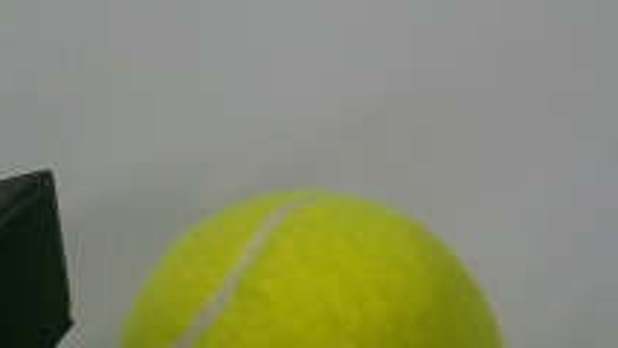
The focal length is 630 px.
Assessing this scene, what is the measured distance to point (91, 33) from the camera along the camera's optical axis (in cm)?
16.9

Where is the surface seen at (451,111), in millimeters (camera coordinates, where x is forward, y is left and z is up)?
(184, -41, 18)

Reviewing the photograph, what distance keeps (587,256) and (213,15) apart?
125mm

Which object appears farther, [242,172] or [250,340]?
[242,172]

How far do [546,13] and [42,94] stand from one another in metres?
0.159

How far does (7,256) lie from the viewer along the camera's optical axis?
76 mm

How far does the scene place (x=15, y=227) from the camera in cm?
7.8

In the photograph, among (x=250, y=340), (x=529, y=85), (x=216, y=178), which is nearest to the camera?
(x=250, y=340)

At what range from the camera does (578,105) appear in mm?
195

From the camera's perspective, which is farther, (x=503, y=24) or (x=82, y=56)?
(x=503, y=24)

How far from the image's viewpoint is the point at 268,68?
17.6 cm

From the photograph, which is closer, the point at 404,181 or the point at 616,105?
the point at 404,181

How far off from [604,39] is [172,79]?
0.143 metres

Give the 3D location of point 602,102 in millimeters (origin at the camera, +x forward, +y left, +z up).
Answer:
(198, -92, 22)

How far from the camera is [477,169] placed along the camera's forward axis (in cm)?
17.7

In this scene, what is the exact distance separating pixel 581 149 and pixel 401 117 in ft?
0.185

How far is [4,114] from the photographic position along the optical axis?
0.505 feet

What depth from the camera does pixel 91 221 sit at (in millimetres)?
147

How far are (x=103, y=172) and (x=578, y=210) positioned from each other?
13.0 centimetres

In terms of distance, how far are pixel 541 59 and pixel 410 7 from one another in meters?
0.045

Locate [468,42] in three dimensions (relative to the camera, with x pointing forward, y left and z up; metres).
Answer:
(0.197, -0.050, 0.041)

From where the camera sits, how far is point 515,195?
0.176m

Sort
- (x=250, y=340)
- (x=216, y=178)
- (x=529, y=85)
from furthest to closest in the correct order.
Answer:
(x=529, y=85) > (x=216, y=178) > (x=250, y=340)
